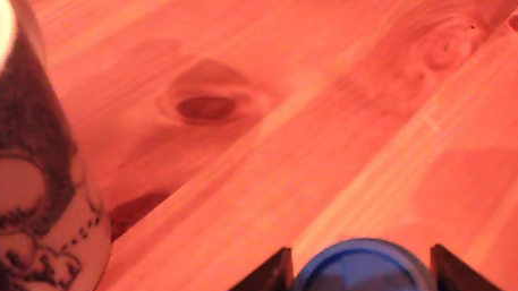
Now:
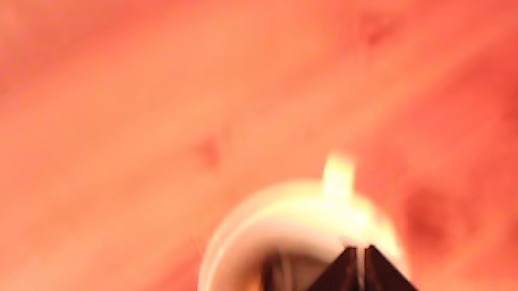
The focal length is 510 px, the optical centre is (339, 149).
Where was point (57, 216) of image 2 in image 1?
out of view
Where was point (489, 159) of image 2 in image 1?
[293, 25]
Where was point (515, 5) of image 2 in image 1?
out of view
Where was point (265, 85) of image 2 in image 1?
out of view
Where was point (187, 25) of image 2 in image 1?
out of view
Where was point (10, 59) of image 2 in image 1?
out of view
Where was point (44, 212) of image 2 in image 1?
out of view
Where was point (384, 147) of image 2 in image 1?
[148, 43]
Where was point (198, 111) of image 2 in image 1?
out of view
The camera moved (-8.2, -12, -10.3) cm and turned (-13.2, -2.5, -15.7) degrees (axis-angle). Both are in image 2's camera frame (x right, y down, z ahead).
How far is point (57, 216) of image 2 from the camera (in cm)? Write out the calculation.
In image 1: out of view, so can't triangulate
Depth by eye ≈ 28.3 cm
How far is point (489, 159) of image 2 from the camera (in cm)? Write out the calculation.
In image 1: (293, 25)
Lens distortion: small
Without the rotation = (293, 25) rotated by (13.2, 2.5, 15.7) degrees = (367, -113)
Parallax in y = -113 - 159 = -272 px
Pixels from centre = -113 - 149 = -262 px
Depth = (focal length · move down - pixels from centre · move ahead) / parallax = (510 · (-12) - (-262) · (-10.3)) / (-272) = (-6120 - 2698.6) / (-272) = -8818.6 / (-272) = 32.4 cm
